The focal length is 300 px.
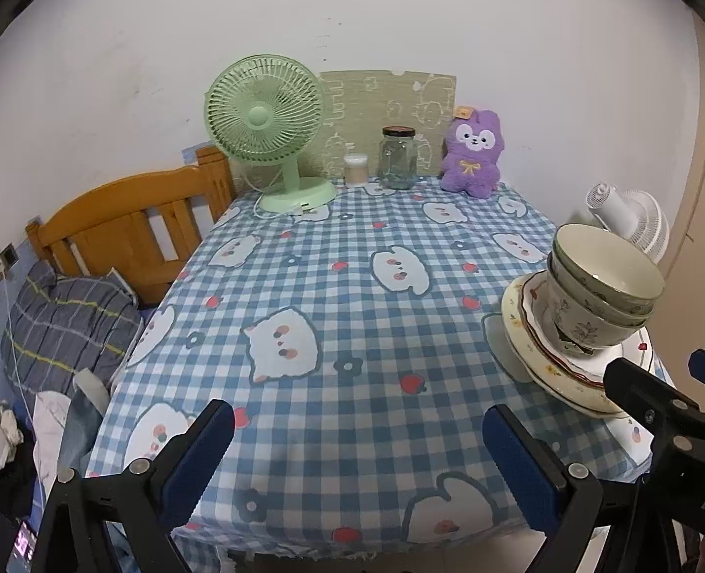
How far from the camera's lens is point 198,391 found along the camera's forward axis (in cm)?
26.7

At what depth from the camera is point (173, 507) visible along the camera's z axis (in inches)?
2.10

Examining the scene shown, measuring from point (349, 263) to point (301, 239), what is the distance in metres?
0.113

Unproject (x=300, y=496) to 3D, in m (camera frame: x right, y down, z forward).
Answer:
(-0.040, 0.158, 0.188)

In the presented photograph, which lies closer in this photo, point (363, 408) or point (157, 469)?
point (157, 469)

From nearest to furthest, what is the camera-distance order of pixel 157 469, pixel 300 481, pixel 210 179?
pixel 157 469, pixel 300 481, pixel 210 179

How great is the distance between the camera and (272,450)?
22.0 cm

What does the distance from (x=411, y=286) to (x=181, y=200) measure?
26.45 inches

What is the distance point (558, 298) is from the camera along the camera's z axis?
224mm

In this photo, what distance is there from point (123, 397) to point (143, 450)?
0.263 feet

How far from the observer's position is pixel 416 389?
0.264m

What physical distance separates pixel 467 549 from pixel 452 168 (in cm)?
100.7

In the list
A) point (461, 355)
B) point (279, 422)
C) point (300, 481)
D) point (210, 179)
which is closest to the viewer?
point (300, 481)

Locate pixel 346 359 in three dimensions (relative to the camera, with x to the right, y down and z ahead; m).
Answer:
(-0.006, 0.072, 0.297)

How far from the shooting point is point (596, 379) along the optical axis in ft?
0.634

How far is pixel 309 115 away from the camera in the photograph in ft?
1.490

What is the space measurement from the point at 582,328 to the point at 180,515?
11.36 inches

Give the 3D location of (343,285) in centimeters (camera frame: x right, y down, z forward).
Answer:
(-1.2, -0.2, 38.8)

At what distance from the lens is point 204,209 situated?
2.453 feet

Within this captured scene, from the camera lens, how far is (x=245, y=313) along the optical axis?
1.175ft

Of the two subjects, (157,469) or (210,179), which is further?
(210,179)

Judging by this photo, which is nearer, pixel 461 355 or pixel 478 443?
pixel 478 443

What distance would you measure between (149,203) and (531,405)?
94.3cm
